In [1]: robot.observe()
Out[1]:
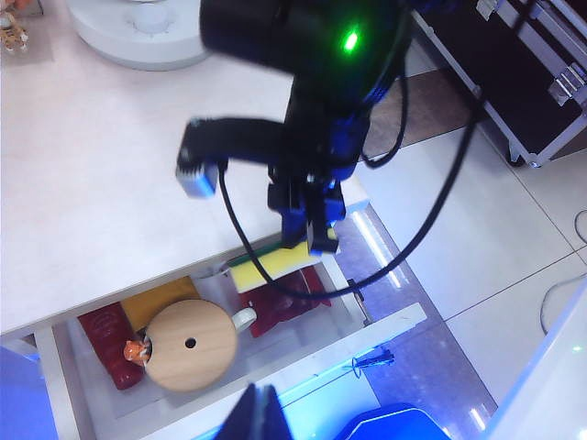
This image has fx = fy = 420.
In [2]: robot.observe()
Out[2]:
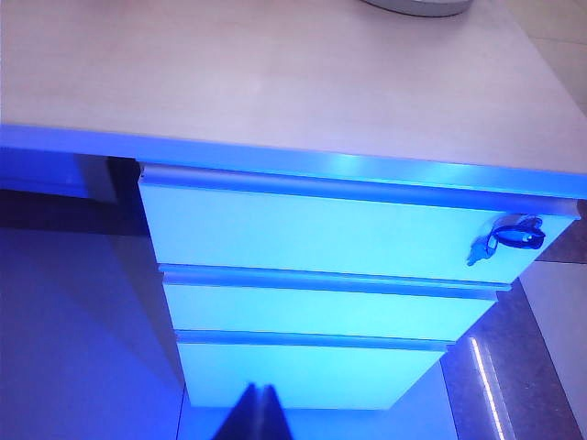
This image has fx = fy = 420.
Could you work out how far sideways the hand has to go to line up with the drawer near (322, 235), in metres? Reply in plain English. I'd say 0.028 m to the right.
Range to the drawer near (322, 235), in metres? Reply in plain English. 0.423 m from the camera.
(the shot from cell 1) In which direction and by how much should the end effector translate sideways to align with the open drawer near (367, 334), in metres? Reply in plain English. 0.081 m to the right to line up with the open drawer near (367, 334).
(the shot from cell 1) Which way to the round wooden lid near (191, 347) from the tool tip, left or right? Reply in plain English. My answer: left.
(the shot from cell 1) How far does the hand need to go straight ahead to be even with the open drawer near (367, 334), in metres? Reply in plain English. Looks like 0.289 m.
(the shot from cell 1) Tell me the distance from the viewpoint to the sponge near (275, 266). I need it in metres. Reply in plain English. Around 0.387 m.
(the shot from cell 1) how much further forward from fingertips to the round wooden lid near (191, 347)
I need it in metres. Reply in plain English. Estimated 0.278 m.
